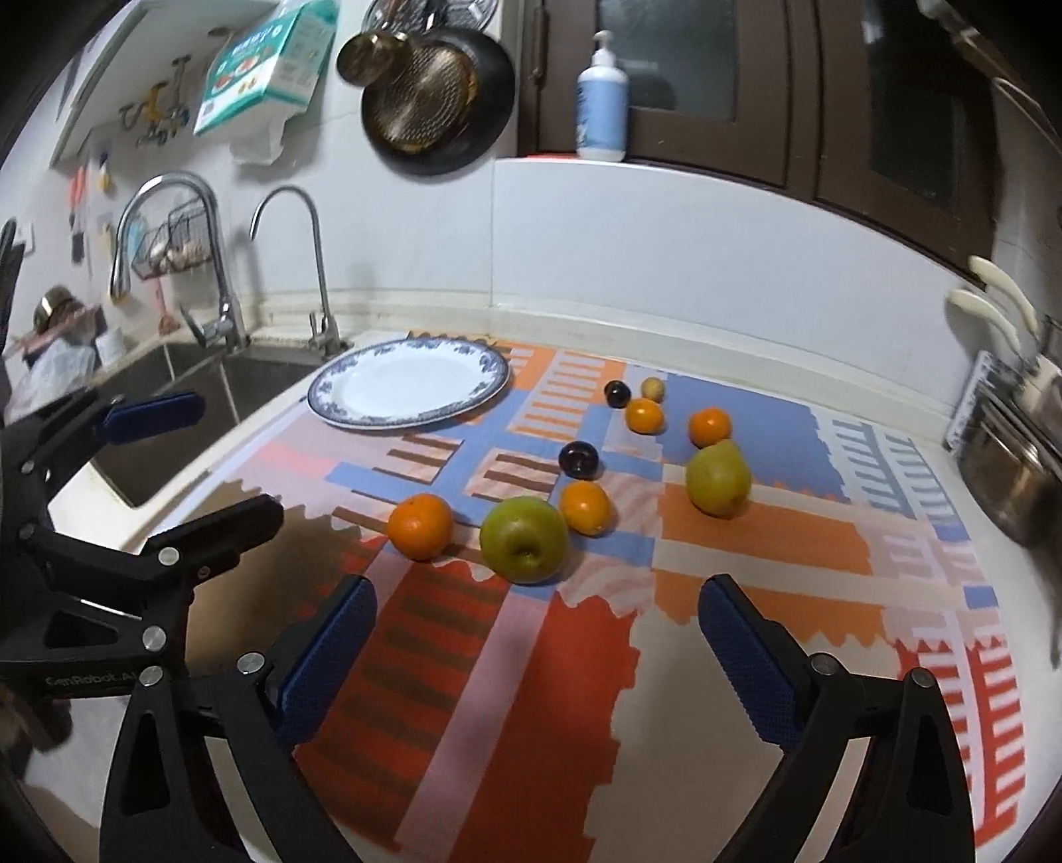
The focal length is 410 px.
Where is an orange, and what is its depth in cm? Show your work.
Position in the image: (422, 522)
Opposite edges: (407, 499), (435, 556)
Size in the image = √((435 - 407)² + (556 - 499)²) = 64 px
Physical size ≈ 3.7 cm
Distance = focal length × physical size / size in the image = 410 × 3.7 / 64 = 23.7 cm
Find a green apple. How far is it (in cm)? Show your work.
Position in the image: (522, 534)
Opposite edges: (524, 496), (524, 585)
Size in the image = 585 - 496 = 89 px
Physical size ≈ 4.9 cm
Distance = focal length × physical size / size in the image = 410 × 4.9 / 89 = 22.6 cm
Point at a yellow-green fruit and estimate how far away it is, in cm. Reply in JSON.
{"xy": [717, 474], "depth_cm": 26.1}
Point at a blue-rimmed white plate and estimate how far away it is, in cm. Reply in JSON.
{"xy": [411, 382], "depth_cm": 42.7}
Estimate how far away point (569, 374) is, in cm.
45.9
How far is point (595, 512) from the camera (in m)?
0.249
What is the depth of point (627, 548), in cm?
25.5
